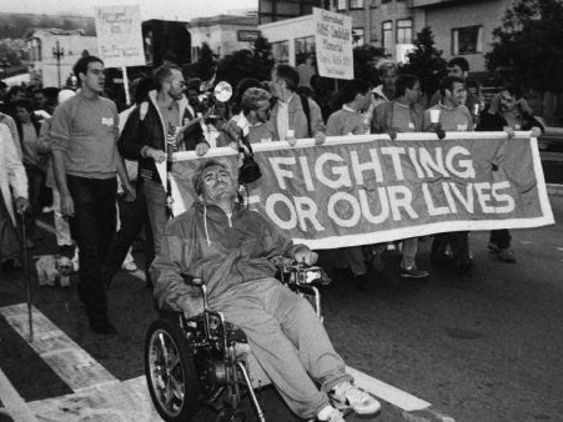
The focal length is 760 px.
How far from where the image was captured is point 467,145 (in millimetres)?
7641

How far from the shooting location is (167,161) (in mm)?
5679

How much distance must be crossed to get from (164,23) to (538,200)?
53936mm

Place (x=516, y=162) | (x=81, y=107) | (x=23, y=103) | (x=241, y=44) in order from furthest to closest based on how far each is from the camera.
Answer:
1. (x=241, y=44)
2. (x=23, y=103)
3. (x=516, y=162)
4. (x=81, y=107)

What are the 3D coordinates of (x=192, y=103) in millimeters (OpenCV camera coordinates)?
(-1264, -1540, 10806)

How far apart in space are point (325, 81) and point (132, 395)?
425 inches

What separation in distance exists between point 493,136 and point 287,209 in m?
2.44

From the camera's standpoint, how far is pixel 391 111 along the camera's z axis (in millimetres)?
7943

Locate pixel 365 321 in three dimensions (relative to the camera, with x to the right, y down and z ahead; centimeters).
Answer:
(68, 89, 612)

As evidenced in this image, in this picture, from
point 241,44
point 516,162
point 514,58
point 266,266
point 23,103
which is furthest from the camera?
point 241,44

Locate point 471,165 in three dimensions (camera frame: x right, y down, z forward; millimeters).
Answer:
(1919, -461, 7629)

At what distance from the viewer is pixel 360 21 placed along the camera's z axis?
166 feet

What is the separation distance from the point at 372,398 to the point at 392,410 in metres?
0.73

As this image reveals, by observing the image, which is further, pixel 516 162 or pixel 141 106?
pixel 516 162

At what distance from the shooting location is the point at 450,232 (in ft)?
25.6

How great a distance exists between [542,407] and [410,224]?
121 inches

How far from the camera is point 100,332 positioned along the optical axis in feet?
19.3

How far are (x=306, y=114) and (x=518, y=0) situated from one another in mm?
33136

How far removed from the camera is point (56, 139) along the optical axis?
19.7ft

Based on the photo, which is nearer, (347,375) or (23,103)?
(347,375)

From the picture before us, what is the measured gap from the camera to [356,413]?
11.9 feet

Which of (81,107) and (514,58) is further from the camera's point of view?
(514,58)

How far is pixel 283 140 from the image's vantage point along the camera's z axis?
704 cm
